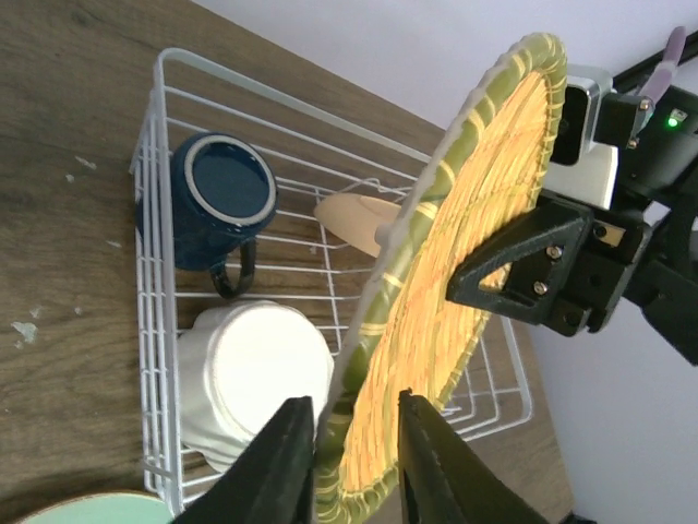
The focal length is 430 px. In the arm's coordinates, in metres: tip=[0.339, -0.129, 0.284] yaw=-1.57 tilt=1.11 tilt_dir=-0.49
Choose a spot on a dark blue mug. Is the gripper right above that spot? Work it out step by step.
Dark blue mug: pixel (221, 180)
Going straight down, the gripper lands at: (69, 464)
Error right in the image ≈ 0.028 m
Error up in the image ≈ 0.184 m
Image right, in the arm's axes = (cos(yaw), sin(yaw)) = (cos(-1.57), sin(-1.57)) = (0.001, -1.000)
Image up, in the arm's axes = (-sin(yaw), cos(yaw)) = (1.000, 0.001)
Move = error right × image right + error up × image up = 0.028 × (0.001, -1.000) + 0.184 × (1.000, 0.001) = (0.184, -0.028) m
Target = tip + move = (0.339, -0.129) + (0.184, -0.028) = (0.523, -0.157) m
Distance to move = √(0.184² + (-0.028)²) = 0.186 m
Lined up (within 0.02 m)? 0.186 ≥ 0.02, so no
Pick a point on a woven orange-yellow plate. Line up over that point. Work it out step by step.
Woven orange-yellow plate: pixel (410, 338)
Going straight down, the gripper lands at: (69, 464)
Error right in the image ≈ 0.060 m
Error up in the image ≈ 0.040 m
Image right, in the arm's axes = (cos(yaw), sin(yaw)) = (cos(-1.57), sin(-1.57)) = (0.001, -1.000)
Image up, in the arm's axes = (-sin(yaw), cos(yaw)) = (1.000, 0.001)
Move = error right × image right + error up × image up = 0.060 × (0.001, -1.000) + 0.040 × (1.000, 0.001) = (0.040, -0.060) m
Target = tip + move = (0.339, -0.129) + (0.040, -0.060) = (0.379, -0.189) m
Distance to move = √(0.040² + (-0.060)²) = 0.072 m
Already lined up (within 0.02 m)? 0.072 ≥ 0.02, so no
